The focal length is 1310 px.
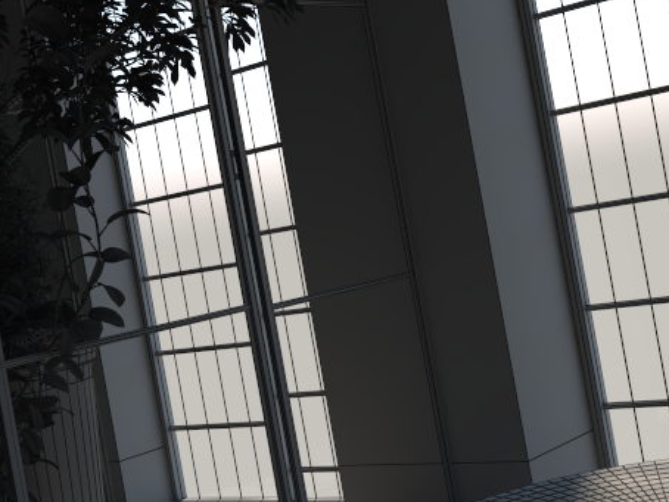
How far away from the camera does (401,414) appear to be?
556 centimetres

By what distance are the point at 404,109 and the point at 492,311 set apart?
0.90 metres

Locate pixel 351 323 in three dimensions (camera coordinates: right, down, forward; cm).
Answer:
(7, 31, 567)

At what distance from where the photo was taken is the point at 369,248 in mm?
5560

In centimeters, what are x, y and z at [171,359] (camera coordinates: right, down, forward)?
(-90, 60, 727)

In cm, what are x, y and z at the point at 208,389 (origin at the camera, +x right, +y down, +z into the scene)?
(-68, 75, 711)

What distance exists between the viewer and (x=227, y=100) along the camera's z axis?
4691 millimetres

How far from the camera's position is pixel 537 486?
14.6 feet

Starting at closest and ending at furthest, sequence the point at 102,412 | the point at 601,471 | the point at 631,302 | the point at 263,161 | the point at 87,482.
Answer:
the point at 601,471, the point at 87,482, the point at 631,302, the point at 263,161, the point at 102,412

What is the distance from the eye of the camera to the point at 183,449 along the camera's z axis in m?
7.30

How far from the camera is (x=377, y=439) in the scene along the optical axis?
5666 mm

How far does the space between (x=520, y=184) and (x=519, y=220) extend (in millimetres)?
155

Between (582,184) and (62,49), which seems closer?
(62,49)

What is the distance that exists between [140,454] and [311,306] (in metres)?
1.91

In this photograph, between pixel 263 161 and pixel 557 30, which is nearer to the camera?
pixel 557 30

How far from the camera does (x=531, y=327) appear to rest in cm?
533

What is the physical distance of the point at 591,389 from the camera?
558 centimetres

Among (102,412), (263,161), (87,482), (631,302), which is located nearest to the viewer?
(87,482)

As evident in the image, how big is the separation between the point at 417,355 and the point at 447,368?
0.15 m

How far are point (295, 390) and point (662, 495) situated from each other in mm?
2923

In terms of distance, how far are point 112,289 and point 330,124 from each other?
1.88 m

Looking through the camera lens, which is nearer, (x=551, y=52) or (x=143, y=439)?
(x=551, y=52)

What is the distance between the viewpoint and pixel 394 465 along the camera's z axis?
18.5 feet
